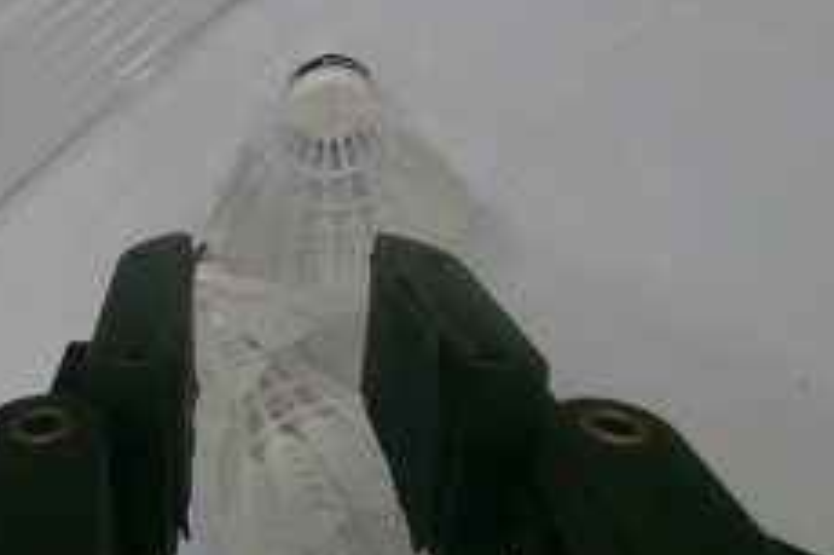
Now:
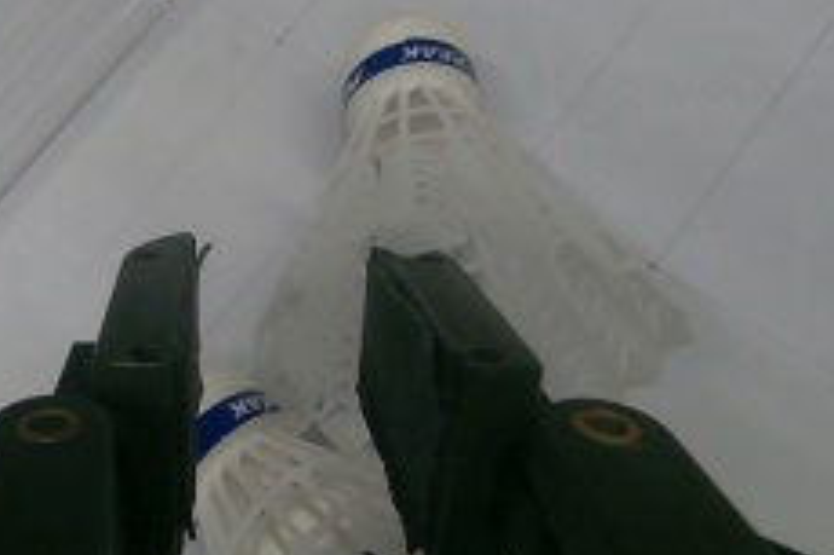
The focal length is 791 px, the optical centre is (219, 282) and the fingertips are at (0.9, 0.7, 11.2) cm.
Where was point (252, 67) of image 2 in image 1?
[234, 86]
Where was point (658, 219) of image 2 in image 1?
[491, 180]
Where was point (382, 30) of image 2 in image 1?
[313, 51]
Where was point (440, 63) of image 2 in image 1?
[346, 67]
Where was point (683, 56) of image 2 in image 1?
[513, 87]
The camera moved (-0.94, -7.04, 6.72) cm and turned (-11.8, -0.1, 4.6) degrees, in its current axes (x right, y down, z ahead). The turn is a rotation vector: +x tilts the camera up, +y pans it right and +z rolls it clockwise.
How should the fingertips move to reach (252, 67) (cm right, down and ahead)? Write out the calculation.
In image 1: (234, 86)
Lens distortion: small
Without the rotation = (234, 86) rotated by (11.8, 0.1, -4.6) degrees = (213, -99)
Parallax in y = -99 - 67 = -166 px
Pixels from centre = -99 - 282 = -381 px
Depth = (focal length * move down - pixels from centre * move ahead) / parallax = (791 * (-7.04) - (-381) * 6.72) / (-166) = (-5568.64 - (-2560.32)) / (-166) = -3008.32 / (-166) = 18.1 cm
Right of the camera = (x - centre x) * depth / focal length = (252 - 219) * 18.1 / 791 = 0.8 cm
Down from the camera = (y - centre y) * depth / focal length = (67 - 282) * 18.1 / 791 = -4.9 cm
Offset = (right, down, depth) - fingertips = (0.8, -4.9, 18.1) - (0.9, 0.7, 11.2) = (-0.1, -5.6, 6.9) cm
Between the fingers? no
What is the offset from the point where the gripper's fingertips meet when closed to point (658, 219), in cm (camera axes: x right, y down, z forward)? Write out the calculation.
In image 1: (491, 180)
Lens distortion: small
Without the rotation = (491, 180) rotated by (11.8, 0.1, -4.6) degrees = (491, -16)
Parallax in y = -16 - 219 = -235 px
Pixels from centre = -16 - 282 = -298 px
Depth = (focal length * move down - pixels from centre * move ahead) / parallax = (791 * (-7.04) - (-298) * 6.72) / (-235) = (-5568.64 - (-2002.56)) / (-235) = -3566.08 / (-235) = 15.2 cm
Right of the camera = (x - centre x) * depth / focal length = (658 - 219) * 15.2 / 791 = 8.4 cm
Down from the camera = (y - centre y) * depth / focal length = (219 - 282) * 15.2 / 791 = -1.2 cm
Offset = (right, down, depth) - fingertips = (8.4, -1.2, 15.2) - (0.9, 0.7, 11.2) = (7.5, -1.9, 4.0) cm
Between the fingers? no
